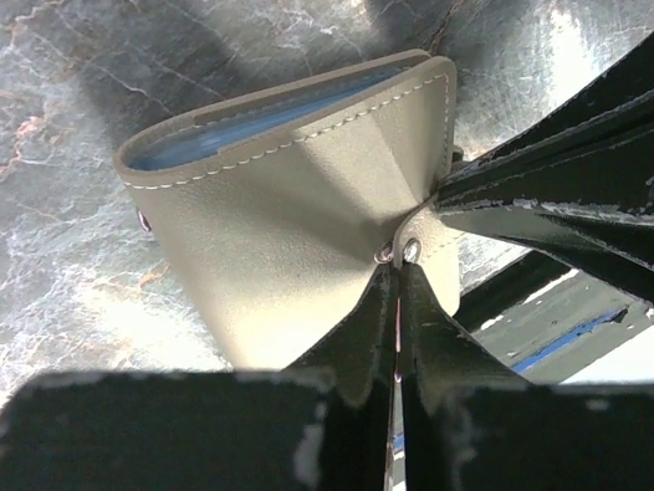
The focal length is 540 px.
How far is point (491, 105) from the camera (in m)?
0.154
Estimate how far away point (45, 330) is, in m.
0.140
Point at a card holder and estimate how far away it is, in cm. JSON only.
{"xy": [279, 180], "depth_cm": 12.4}
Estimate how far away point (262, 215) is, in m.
0.129
